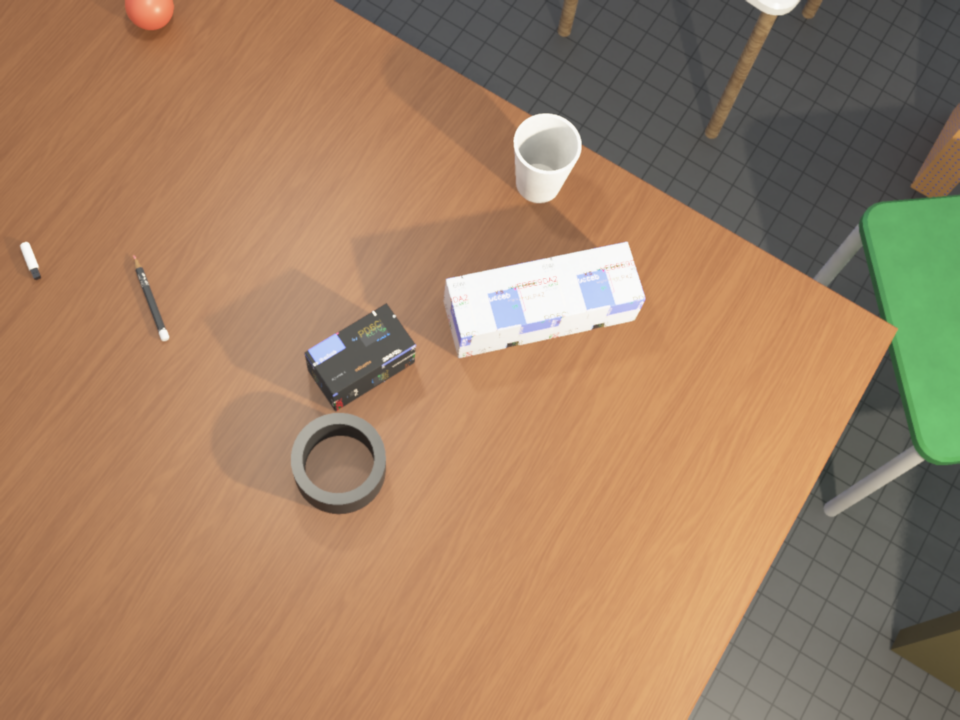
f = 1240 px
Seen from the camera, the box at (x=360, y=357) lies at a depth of 1.34 m.
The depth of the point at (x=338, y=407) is 1.37 m.
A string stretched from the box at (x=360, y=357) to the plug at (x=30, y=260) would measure 0.40 m.
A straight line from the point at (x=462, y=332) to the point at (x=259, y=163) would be 0.34 m long.
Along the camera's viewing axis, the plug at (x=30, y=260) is 1.40 m out.
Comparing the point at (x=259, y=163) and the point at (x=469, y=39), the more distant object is the point at (x=469, y=39).
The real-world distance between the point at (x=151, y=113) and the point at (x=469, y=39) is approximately 1.23 m.
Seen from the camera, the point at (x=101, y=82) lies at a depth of 1.50 m.
